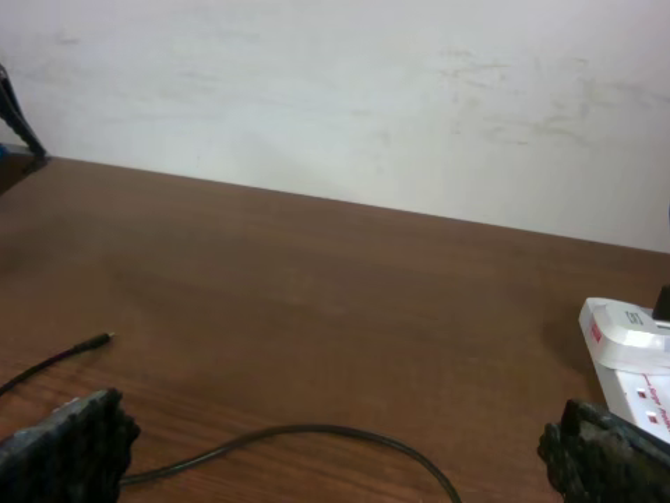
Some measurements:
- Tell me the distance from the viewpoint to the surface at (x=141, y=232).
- Approximately 520 millimetres
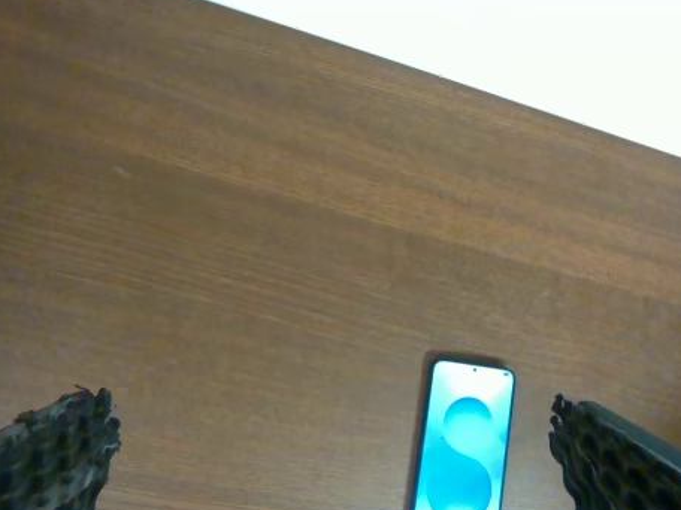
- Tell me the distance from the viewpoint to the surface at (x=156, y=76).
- Approximately 403 millimetres
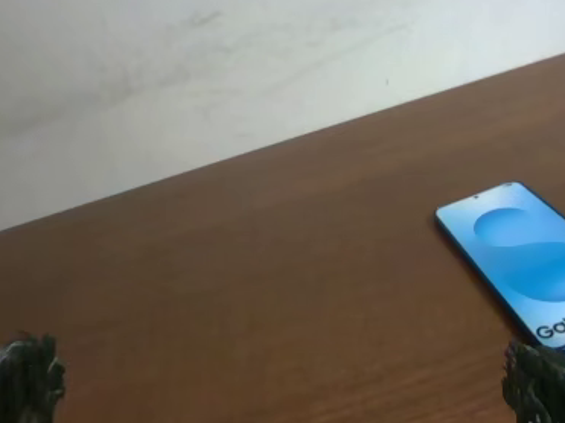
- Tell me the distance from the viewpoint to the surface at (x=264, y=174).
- Approximately 572 millimetres
